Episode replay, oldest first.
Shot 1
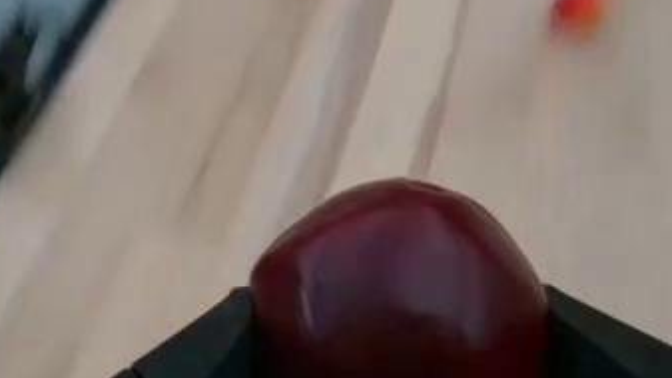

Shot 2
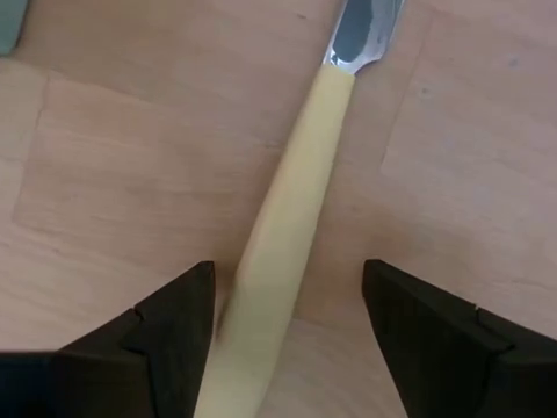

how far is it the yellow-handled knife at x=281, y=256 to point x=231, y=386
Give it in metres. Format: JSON {"estimate_m": 0.039}
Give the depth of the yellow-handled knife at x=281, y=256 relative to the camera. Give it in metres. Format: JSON {"estimate_m": 0.102}
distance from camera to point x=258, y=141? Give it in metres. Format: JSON {"estimate_m": 0.107}
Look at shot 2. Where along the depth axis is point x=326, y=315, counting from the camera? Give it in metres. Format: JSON {"estimate_m": 0.111}
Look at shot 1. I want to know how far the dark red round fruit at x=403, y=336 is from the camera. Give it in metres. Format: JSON {"estimate_m": 0.081}
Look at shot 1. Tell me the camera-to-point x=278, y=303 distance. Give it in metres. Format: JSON {"estimate_m": 0.088}
